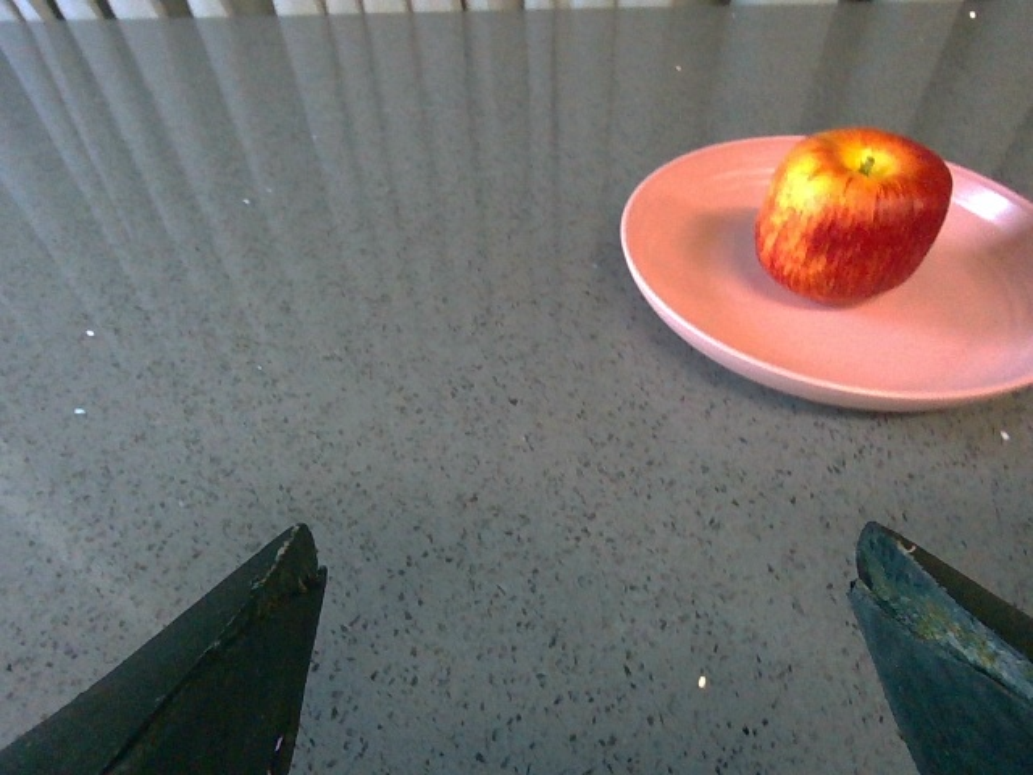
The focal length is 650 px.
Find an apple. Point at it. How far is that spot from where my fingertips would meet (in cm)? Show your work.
Where the fingertips would meet: at (572, 533), depth ≈ 10.2 cm
Apple: at (851, 212), depth ≈ 24.5 cm
Ahead = object depth - fingertip depth = 24.5 - 10.2 = 14.3 cm
Right of the fingertips ≈ 12.0 cm
Down from the fingertips ≈ -9.2 cm
Distance = √(ahead² + right² + down²) = √(14.3² + 12.0² + (-9.2)²) = 20.8 cm
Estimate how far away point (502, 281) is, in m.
0.322
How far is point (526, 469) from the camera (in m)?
0.239
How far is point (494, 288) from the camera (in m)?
0.319
